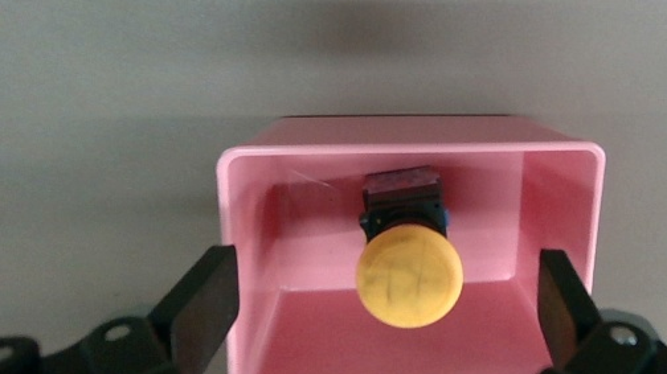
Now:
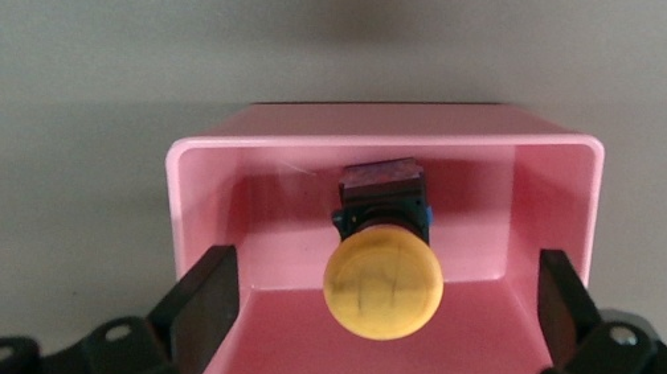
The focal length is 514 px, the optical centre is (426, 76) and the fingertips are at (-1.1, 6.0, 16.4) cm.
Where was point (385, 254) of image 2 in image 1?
[411, 249]
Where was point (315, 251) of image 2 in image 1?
[340, 254]
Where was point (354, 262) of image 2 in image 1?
[383, 256]
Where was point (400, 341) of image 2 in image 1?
[424, 331]
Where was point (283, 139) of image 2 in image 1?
[313, 148]
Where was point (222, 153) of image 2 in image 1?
[261, 162]
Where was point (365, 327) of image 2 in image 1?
[394, 316]
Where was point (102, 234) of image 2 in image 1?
[143, 239]
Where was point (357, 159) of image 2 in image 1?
[378, 167]
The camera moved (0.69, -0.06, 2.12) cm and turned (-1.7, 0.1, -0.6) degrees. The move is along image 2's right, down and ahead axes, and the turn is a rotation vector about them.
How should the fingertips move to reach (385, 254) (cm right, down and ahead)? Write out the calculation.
In image 1: (411, 249)
Lens distortion: small
Without the rotation = (411, 249) rotated by (1.7, -0.1, 0.6) degrees = (409, 232)
Parallax in x = 409 − 385 = 24 px
Pixels from centre = 409 − 426 = -17 px
Depth = (focal length × move right − pixels from centre × move ahead) ÷ parallax = (514 × 0.69 − (-17) × 2.12) ÷ 24 = (354.66 − (-36.04)) ÷ 24 = 390.7 ÷ 24 = 16.3 cm
Right of the camera = (x − centre x) × depth ÷ focal length = (385 − 426) × 16.3 ÷ 514 = -1.3 cm
Down from the camera = (y − centre y) × depth ÷ focal length = (254 − 76) × 16.3 ÷ 514 = 5.6 cm
Offset = (right, down, depth) − fingertips = (-1.3, 5.6, 16.3) − (-1.1, 6.0, 16.4) = (-0.2, -0.4, -0.1) cm
Is that point where the fingertips would close? yes
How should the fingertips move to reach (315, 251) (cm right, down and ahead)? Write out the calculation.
In image 1: (340, 254)
Lens distortion: small
Without the rotation = (340, 254) rotated by (1.7, -0.1, 0.6) degrees = (338, 236)
Parallax in x = 338 − 315 = 23 px
Pixels from centre = 338 − 426 = -88 px
Depth = (focal length × move right − pixels from centre × move ahead) ÷ parallax = (514 × 0.69 − (-88) × 2.12) ÷ 23 = (354.66 − (-186.56)) ÷ 23 = 541.22 ÷ 23 = 23.5 cm
Right of the camera = (x − centre x) × depth ÷ focal length = (315 − 426) × 23.5 ÷ 514 = -5.1 cm
Down from the camera = (y − centre y) × depth ÷ focal length = (251 − 76) × 23.5 ÷ 514 = 8.0 cm
Offset = (right, down, depth) − fingertips = (-5.1, 8.0, 23.5) − (-1.1, 6.0, 16.4) = (-4.0, 2.0, 7.1) cm
Is that point where the fingertips would close? no
